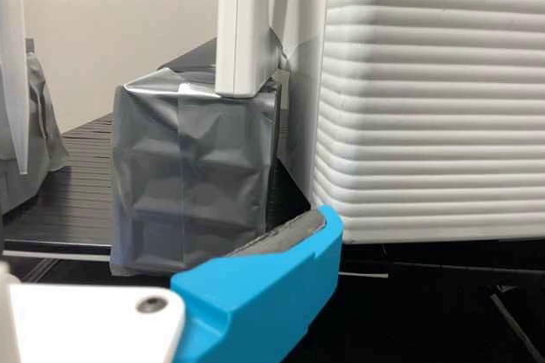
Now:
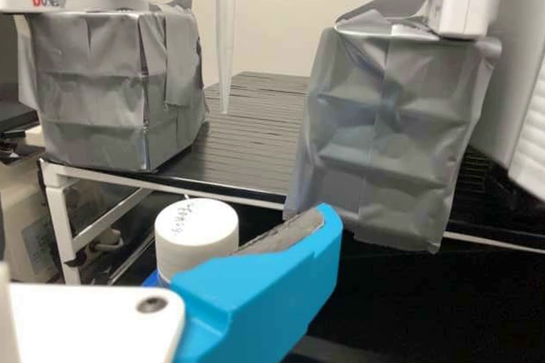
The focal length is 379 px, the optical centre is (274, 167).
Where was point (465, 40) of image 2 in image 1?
[241, 98]
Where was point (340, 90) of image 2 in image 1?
[141, 145]
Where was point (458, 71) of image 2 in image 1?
[243, 124]
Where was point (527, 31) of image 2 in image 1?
[311, 84]
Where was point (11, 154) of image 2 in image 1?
out of view
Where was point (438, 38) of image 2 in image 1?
[219, 96]
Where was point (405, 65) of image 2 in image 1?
[196, 120]
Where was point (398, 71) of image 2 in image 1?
[191, 126]
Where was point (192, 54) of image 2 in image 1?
[24, 103]
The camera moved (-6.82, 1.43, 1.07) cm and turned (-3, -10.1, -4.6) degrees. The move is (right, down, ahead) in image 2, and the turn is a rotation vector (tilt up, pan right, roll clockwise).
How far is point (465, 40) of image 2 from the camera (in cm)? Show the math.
In image 1: (241, 98)
Lens distortion: small
Without the rotation = (241, 98) rotated by (3, 10.1, 4.6) degrees = (314, 77)
Disparity in x = 314 - 465 = -151 px
Pixels from centre = 314 - 274 = 40 px
Depth = (focal length · move right - pixels from centre · move ahead) / disparity = (379 · (-6.82) - 40 · 1.07) / (-151) = (-2584.78 - 42.8) / (-151) = -2627.58 / (-151) = 17.4 cm
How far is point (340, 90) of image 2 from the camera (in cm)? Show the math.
In image 1: (141, 145)
Lens distortion: small
Without the rotation = (141, 145) rotated by (3, 10.1, 4.6) degrees = (215, 119)
Disparity in x = 215 - 340 = -125 px
Pixels from centre = 215 - 274 = -59 px
Depth = (focal length · move right - pixels from centre · move ahead) / disparity = (379 · (-6.82) - (-59) · 1.07) / (-125) = (-2584.78 - (-63.13)) / (-125) = -2521.65 / (-125) = 20.2 cm
